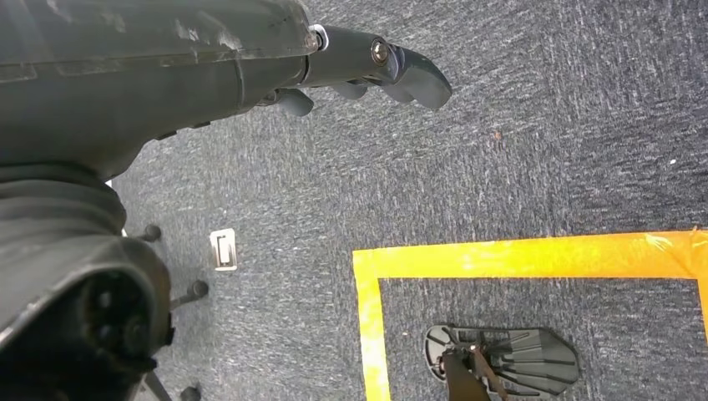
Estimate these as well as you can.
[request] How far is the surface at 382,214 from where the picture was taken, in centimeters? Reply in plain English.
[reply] In camera coordinates, the surface at 382,214 has a depth of 68 cm.
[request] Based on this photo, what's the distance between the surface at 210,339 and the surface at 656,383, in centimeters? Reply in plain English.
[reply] From the surface at 210,339 to the surface at 656,383 it is 101 cm.
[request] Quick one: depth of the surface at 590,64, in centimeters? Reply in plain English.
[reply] In this image, the depth of the surface at 590,64 is roughly 48 cm.
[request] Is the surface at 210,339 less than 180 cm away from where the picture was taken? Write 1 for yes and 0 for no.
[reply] 1
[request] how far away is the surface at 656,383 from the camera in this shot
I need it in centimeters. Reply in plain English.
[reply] Seen from the camera, the surface at 656,383 lies at a depth of 43 cm.
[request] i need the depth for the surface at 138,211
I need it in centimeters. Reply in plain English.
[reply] The estimated depth of the surface at 138,211 from the camera is 133 cm.
